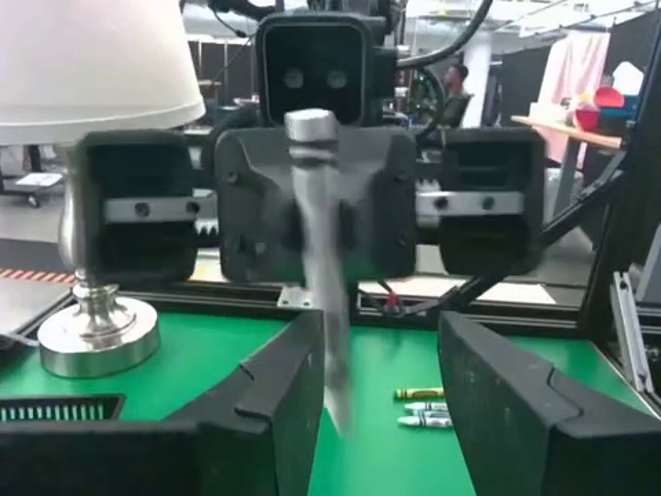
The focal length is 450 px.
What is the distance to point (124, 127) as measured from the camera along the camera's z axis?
369 millimetres

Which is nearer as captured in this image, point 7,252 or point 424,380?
point 424,380

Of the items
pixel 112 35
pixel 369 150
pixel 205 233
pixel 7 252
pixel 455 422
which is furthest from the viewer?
pixel 7 252

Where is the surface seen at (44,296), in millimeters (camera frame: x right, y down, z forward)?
(-1508, 259, 2378)

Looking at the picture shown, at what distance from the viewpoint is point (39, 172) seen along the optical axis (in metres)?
4.159

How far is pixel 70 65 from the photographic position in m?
0.337

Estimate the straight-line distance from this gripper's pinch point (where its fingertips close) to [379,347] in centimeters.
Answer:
47.3

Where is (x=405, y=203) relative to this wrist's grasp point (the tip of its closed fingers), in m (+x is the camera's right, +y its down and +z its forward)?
(0.015, -0.037, 0.057)

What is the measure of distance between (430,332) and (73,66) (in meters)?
0.493

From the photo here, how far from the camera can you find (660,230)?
2047 millimetres

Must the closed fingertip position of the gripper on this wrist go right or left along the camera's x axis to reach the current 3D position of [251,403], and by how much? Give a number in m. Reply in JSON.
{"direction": "left", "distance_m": 0.024}

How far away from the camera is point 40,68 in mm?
329

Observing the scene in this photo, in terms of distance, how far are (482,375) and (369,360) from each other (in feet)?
1.561

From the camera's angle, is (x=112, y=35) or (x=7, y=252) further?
(x=7, y=252)

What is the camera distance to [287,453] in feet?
0.212

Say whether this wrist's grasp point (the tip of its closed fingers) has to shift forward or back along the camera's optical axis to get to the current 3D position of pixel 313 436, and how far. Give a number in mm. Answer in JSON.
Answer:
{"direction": "back", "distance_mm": 23}

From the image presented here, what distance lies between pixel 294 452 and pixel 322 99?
160 mm

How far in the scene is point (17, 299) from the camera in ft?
7.700

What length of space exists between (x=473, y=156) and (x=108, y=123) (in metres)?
0.299

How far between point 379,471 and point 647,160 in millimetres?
468

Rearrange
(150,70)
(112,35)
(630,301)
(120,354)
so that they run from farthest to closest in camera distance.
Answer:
(630,301) → (120,354) → (150,70) → (112,35)

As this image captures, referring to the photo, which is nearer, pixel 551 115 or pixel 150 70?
pixel 150 70

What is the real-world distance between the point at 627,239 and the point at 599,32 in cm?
389.6

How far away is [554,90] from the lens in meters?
3.974

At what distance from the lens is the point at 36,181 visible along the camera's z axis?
12.776 ft

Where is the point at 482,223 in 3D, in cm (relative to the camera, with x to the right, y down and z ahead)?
(6.6, -1.0, 19.1)

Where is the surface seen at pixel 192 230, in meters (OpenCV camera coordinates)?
(-0.058, -0.007, 0.188)
